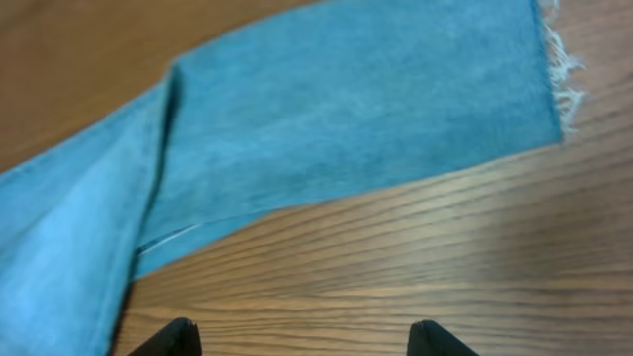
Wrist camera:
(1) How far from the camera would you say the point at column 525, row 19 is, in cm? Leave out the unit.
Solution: 28.5
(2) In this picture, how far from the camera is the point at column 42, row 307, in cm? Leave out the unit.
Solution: 46.6
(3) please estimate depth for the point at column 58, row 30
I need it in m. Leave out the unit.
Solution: 0.486
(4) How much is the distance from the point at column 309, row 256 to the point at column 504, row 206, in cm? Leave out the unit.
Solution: 15.4
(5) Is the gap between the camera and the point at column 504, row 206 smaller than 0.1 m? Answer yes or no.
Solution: no
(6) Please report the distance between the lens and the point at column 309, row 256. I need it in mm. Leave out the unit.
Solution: 356
